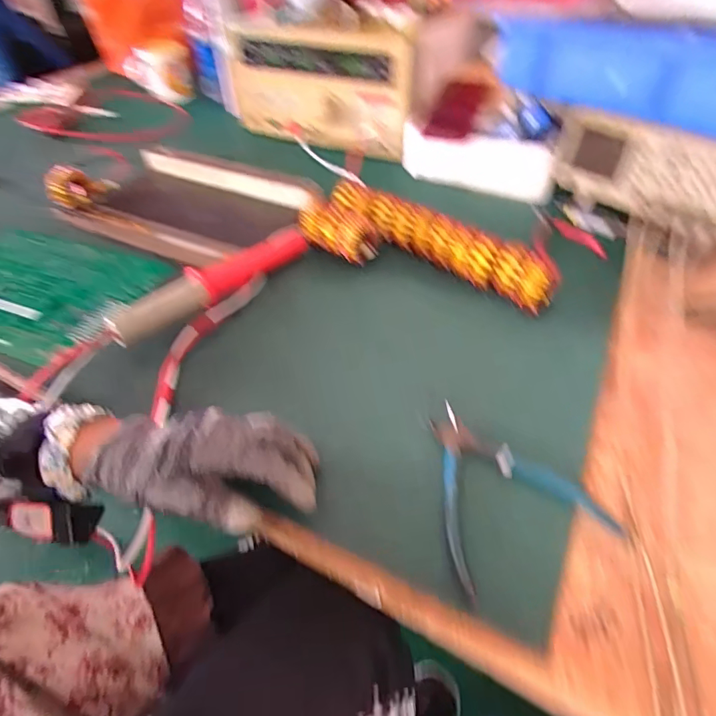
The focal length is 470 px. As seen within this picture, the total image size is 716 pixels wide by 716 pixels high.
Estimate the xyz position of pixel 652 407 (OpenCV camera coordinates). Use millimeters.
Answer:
(251, 42, 403)

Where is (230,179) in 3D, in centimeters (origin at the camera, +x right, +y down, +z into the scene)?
(-18.1, -25.3, 67.0)

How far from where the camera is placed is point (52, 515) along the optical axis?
1.070ft

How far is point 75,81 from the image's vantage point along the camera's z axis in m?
0.964

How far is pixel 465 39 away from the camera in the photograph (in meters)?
0.716

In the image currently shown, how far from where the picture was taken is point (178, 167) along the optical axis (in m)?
0.700

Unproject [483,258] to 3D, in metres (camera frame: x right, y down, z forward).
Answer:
(0.131, -0.104, 0.494)

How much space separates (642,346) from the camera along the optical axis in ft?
1.453

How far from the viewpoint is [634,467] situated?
0.372 m

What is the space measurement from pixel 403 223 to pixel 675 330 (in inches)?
11.80

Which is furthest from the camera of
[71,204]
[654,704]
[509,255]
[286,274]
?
[71,204]

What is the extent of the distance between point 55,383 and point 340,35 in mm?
593

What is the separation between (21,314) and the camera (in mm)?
506

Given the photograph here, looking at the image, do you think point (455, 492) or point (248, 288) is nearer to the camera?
point (455, 492)

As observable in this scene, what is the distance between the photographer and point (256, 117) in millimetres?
813

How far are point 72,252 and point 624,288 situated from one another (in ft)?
2.080

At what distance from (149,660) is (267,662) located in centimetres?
12.0

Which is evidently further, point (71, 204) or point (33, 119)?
point (33, 119)

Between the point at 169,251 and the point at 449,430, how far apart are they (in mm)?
406

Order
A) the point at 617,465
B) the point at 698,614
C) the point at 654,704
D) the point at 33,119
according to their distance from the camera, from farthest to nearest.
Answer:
1. the point at 33,119
2. the point at 617,465
3. the point at 698,614
4. the point at 654,704

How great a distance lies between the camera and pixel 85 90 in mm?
921

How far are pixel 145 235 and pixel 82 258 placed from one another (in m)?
0.078
